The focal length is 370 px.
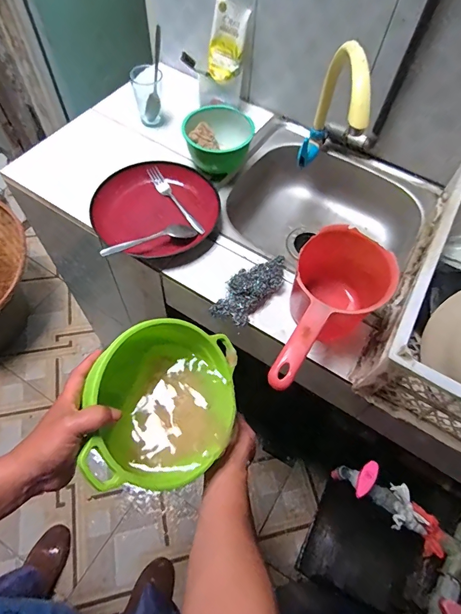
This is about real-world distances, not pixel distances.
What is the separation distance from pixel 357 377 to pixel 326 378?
0.204 ft

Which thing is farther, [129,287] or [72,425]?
[129,287]

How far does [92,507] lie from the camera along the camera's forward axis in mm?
1221

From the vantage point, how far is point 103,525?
1197 millimetres

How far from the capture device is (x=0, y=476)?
357 mm

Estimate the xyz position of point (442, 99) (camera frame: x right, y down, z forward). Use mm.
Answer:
(369, -362, 646)

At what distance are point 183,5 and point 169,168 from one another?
390 millimetres

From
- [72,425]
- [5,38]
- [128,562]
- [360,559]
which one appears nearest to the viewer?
[72,425]

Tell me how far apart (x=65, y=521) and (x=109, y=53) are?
5.526ft

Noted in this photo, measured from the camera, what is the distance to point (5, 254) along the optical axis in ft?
4.357

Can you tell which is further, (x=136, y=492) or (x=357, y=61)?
(x=136, y=492)

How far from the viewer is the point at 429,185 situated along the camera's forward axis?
769mm

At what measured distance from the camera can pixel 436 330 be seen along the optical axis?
0.524 meters

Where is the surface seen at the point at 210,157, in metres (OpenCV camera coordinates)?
(-0.039, -0.293, 0.729)

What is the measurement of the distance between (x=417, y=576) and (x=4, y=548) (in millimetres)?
1190

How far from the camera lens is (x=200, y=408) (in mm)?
529

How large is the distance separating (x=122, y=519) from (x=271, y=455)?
54.8cm

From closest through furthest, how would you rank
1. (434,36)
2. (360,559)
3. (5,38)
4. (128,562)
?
(434,36) → (360,559) → (128,562) → (5,38)

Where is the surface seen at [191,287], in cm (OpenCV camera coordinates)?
(-6.7, -3.3, 63.6)

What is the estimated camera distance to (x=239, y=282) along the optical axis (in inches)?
23.40

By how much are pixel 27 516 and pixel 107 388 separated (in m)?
0.994

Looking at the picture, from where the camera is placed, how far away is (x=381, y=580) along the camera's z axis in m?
0.763

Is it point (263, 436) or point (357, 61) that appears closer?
point (357, 61)
